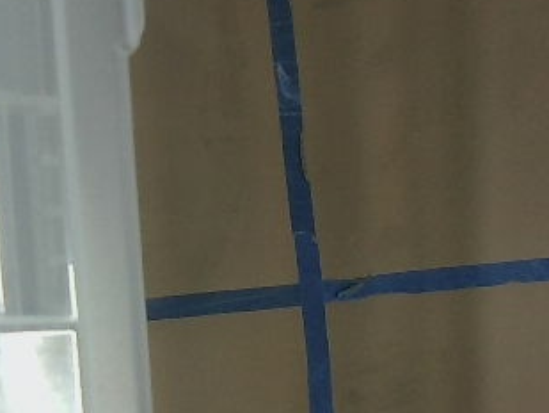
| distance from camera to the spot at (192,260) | 35.3 cm |
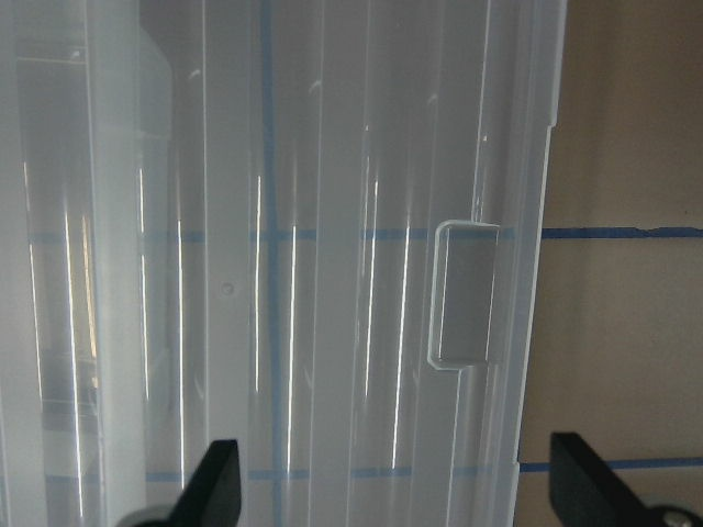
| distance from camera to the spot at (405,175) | 46.0 cm |
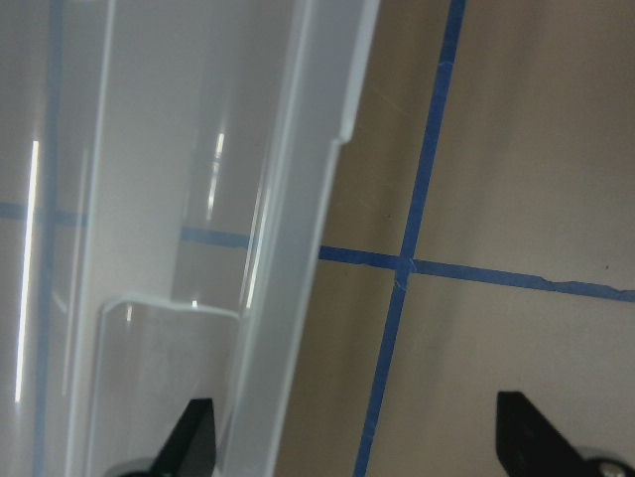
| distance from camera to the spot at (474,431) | 36.1 cm |
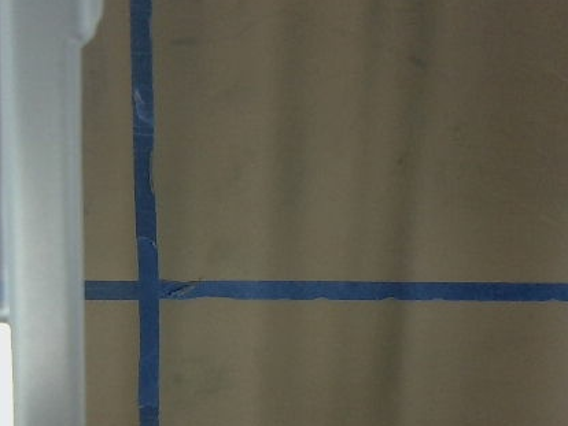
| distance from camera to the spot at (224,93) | 30.3 cm |
